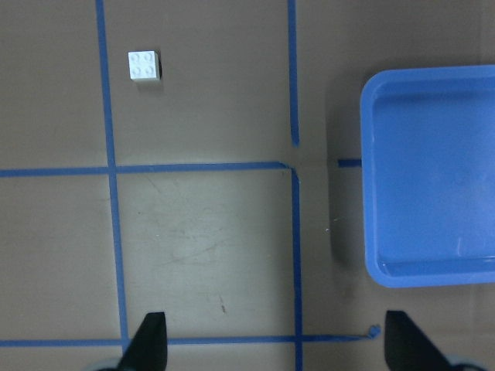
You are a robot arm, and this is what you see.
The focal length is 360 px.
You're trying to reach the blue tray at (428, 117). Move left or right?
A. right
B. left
A
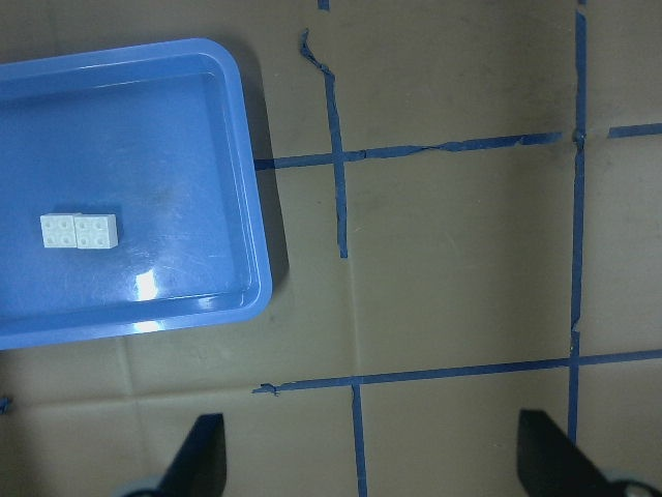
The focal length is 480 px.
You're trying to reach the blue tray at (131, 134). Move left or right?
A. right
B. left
B
